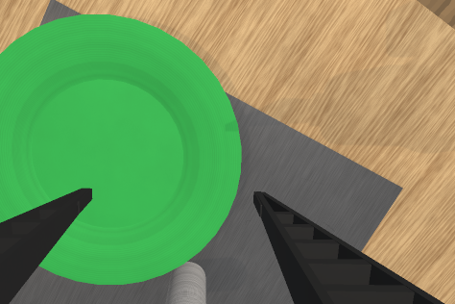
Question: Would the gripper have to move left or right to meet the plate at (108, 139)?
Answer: Left.

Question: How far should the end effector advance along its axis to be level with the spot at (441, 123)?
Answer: 12.8 centimetres.

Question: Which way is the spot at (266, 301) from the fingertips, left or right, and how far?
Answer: Right by 7.0 centimetres.

